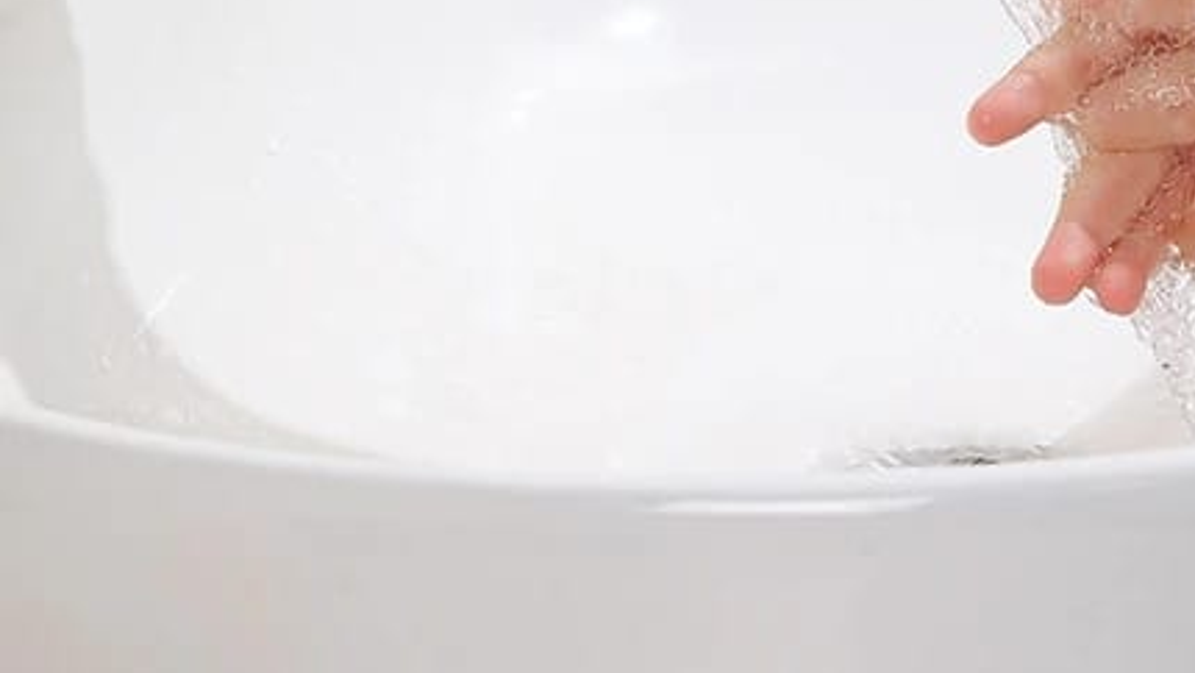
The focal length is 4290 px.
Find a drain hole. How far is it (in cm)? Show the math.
Position in the image: (949, 457)
Opposite edges: (846, 463), (1046, 451)
Size in pixels = √((1046 - 846)² + (463 - 451)²) = 200 px
Actual size ≈ 4.4 cm
Distance from the camera = focal length × actual size / size in pixels = 4290 × 4.4 / 200 = 94.4 cm
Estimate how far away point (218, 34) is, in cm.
99.0
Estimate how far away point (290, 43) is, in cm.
103.0
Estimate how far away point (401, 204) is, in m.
1.031
